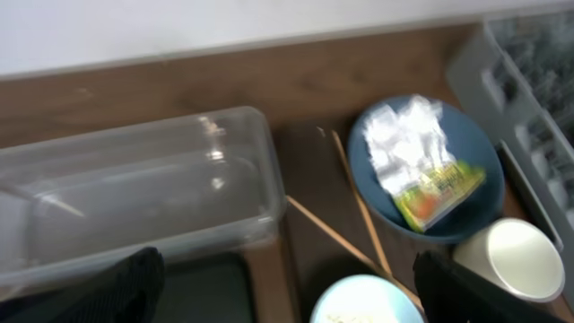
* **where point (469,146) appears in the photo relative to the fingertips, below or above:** above
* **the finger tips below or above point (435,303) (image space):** above
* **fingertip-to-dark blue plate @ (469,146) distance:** 40.8 centimetres
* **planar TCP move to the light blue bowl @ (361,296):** right 8.3 centimetres / down 20.9 centimetres
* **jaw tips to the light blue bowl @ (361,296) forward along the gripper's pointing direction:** 15.7 centimetres
